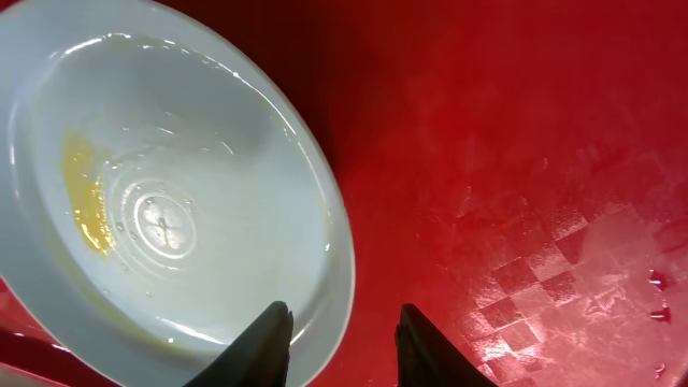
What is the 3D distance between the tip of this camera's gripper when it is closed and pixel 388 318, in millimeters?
65

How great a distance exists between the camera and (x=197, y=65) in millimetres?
120

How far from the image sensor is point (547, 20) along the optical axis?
0.104 meters

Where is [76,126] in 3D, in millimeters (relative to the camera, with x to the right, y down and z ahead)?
(-108, -27, 142)

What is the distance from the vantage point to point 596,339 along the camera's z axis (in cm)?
13.3

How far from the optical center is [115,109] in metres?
0.134

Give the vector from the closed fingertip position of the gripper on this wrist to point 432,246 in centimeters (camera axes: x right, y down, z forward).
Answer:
(3.6, -1.4, 4.1)

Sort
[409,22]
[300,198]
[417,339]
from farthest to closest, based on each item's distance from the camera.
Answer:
[300,198], [409,22], [417,339]

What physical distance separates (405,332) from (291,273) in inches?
2.91

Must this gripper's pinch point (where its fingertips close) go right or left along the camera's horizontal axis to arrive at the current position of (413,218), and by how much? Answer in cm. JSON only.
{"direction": "right", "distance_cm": 2.8}

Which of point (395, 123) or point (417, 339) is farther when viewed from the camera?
point (395, 123)

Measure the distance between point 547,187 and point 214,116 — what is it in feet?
0.395

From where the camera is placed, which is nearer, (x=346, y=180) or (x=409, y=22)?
(x=409, y=22)

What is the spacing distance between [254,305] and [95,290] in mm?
85

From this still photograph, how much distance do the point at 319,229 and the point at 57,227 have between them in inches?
5.07

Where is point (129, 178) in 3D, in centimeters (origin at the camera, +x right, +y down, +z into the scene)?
(-9.0, -0.6, 14.7)

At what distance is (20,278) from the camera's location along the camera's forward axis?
16.2cm

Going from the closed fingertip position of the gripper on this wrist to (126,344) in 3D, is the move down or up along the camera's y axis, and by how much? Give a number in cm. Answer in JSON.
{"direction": "down", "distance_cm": 4.3}

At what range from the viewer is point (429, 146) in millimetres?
124

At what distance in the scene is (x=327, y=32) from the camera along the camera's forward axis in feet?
0.393

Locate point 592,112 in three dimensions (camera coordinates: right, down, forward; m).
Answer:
(0.079, -0.025, 0.109)

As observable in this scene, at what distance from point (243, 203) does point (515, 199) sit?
10.2cm

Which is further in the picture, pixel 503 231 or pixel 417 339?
pixel 503 231

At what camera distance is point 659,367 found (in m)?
0.131

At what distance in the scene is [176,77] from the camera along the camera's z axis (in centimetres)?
12.4

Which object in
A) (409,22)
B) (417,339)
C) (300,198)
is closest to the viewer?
(417,339)

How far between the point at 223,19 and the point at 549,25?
0.359 ft
